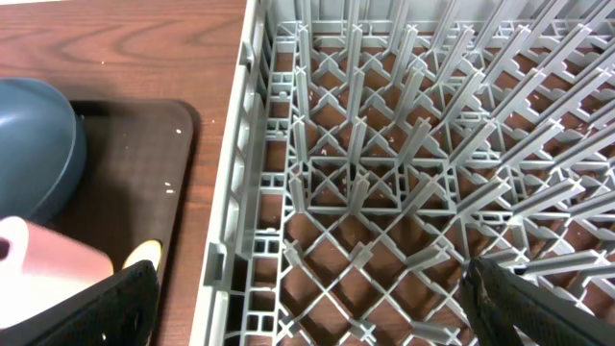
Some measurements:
Prompt: Camera-to-point at <64, 254> range? I need it in m.
Response: The point at <64, 254> is at a depth of 0.244 m.

Prompt: Does the camera see the point at <445, 310> from a shorter distance than the cup at pixel <48, 264>?
Response: No.

Prompt: The point at <303, 122> is how far from the camera? I need it in m.
Response: Along the camera's viewing axis, the point at <303, 122> is 0.310 m out.

Prompt: How far from the camera would you say the grey dishwasher rack at pixel <385, 144> is? I need it in m.
Response: In camera coordinates, the grey dishwasher rack at pixel <385, 144> has a depth of 0.329 m.

Prompt: What's the camera depth reading for the point at <20, 153>? I need it in m.
Response: The z-distance from the camera to the point at <20, 153> is 0.363 m.

